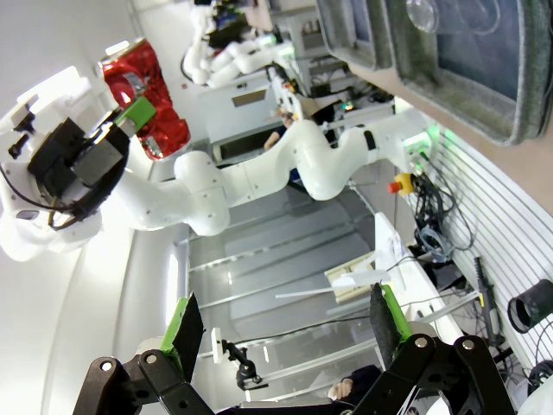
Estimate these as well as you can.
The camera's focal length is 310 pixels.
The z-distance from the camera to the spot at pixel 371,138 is 821 millimeters.
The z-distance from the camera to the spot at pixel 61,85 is 2242 millimeters.
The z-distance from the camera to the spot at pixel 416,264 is 953 millimeters.
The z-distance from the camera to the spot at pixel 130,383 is 90 millimeters.
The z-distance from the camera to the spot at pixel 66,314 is 1635 millimeters.
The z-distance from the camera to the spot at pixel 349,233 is 4068 millimeters.
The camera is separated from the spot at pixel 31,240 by 329 millimeters.
